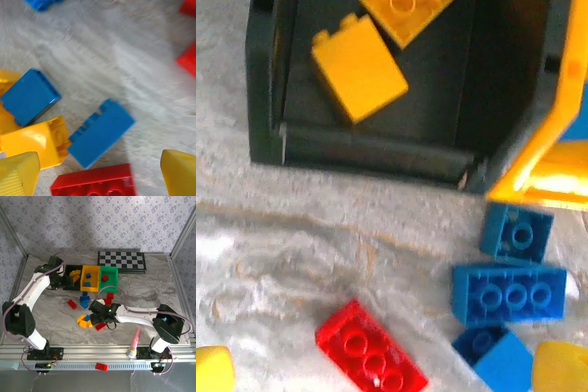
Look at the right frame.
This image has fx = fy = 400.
What's the camera's distance to the red lego seen at (371, 359)?
=> 0.220 metres
What is the depth value of the black bin seen at (349, 149)?
=> 0.186 metres
How far does pixel (387, 296) sit from the red lego seen at (371, 359)?
=> 0.038 metres
distance camera pixel (384, 53)
=> 0.192 metres
I'd like the distance from the camera to pixel (343, 279).
=> 0.232 metres
Estimate the camera's range to pixel (454, 286).
=> 0.240 metres
